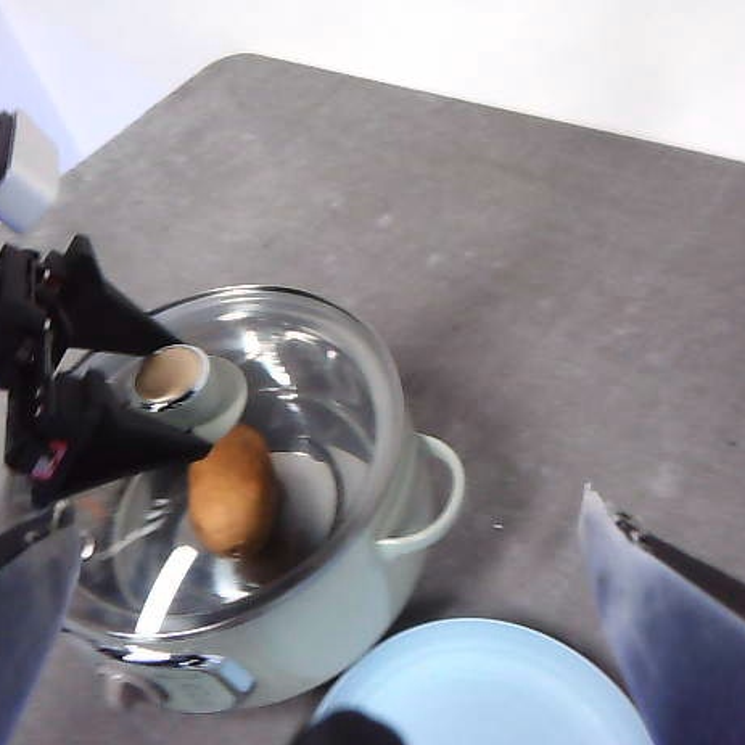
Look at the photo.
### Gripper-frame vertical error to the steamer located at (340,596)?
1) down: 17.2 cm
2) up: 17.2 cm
1

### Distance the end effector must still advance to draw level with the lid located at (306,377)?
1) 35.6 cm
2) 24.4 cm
1

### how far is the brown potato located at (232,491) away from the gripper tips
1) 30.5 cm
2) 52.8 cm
1

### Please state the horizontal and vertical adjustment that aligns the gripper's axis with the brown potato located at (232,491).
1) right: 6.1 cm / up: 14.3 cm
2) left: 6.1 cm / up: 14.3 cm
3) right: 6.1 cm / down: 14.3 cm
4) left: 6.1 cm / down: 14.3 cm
4

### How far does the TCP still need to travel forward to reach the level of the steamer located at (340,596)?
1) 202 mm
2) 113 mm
1

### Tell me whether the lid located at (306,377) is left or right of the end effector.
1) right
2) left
2

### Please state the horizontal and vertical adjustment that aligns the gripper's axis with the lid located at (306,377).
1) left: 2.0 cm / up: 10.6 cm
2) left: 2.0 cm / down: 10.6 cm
2

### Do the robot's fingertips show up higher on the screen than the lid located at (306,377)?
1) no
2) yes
1

